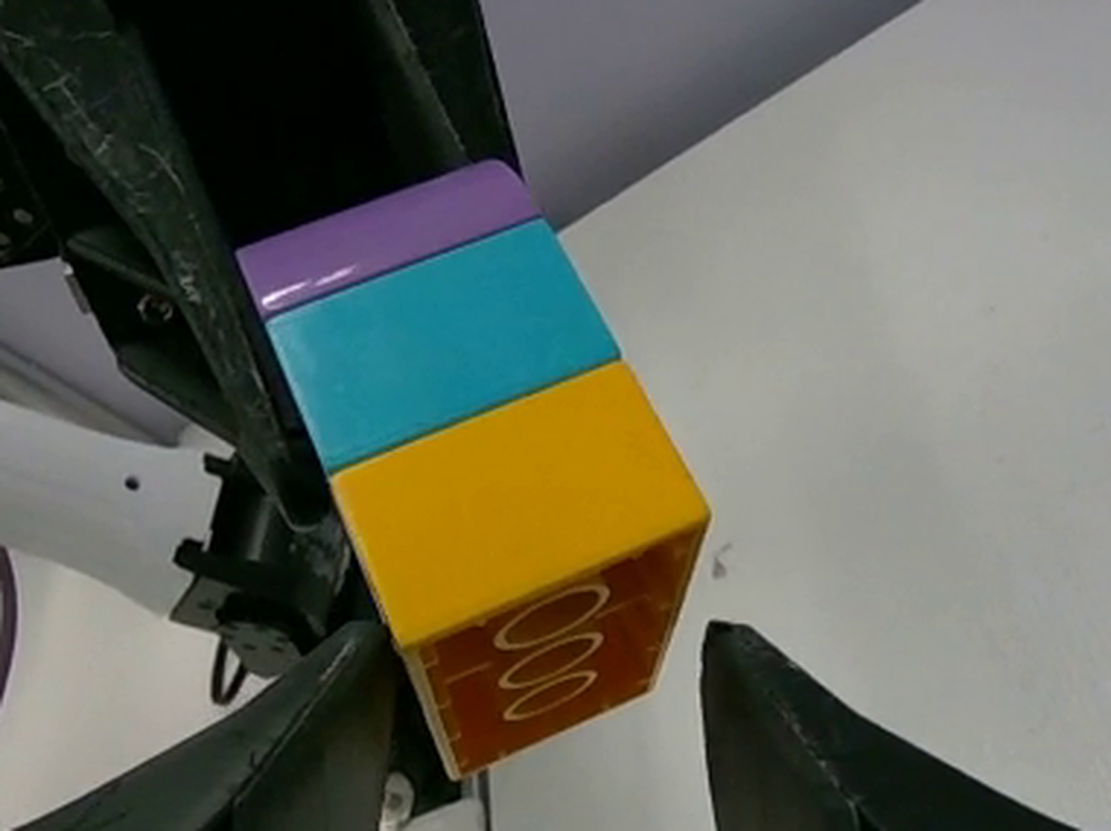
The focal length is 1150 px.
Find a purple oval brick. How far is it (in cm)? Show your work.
Location: (342, 252)
Edges: (247, 285), (524, 183)
Size in pixels = √((524 - 247)² + (285 - 183)²) = 295 px
Physical size ≈ 3.2 cm
Distance from the camera = focal length × physical size / size in pixels = 1150 × 3.2 / 295 = 12.5 cm
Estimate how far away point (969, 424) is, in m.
0.479
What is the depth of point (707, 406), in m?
0.576
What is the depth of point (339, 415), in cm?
11.2
